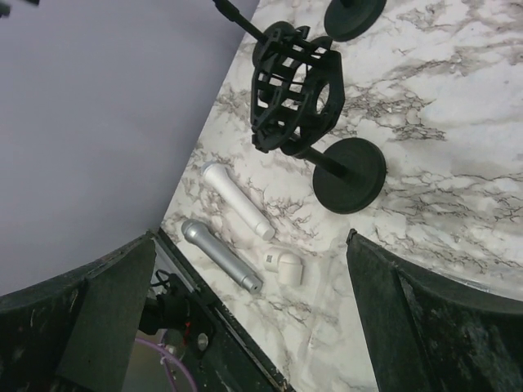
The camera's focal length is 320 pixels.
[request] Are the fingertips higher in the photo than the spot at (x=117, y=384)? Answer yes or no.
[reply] yes
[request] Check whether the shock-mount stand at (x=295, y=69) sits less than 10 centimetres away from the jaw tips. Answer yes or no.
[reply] no
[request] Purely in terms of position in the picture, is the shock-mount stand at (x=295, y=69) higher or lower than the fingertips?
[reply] higher
